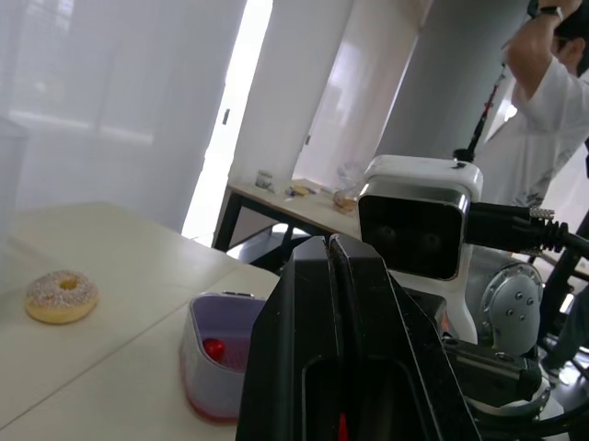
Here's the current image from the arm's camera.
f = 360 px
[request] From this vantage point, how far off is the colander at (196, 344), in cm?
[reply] About 36.1 centimetres from the camera.
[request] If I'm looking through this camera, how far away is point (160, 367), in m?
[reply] Approximately 0.414 metres.
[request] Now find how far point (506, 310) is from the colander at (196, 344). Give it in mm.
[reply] 276 millimetres
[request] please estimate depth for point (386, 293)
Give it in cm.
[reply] About 6.7 centimetres.
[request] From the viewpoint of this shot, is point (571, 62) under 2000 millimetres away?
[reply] Yes
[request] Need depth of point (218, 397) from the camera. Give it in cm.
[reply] Looks like 35.1 centimetres.
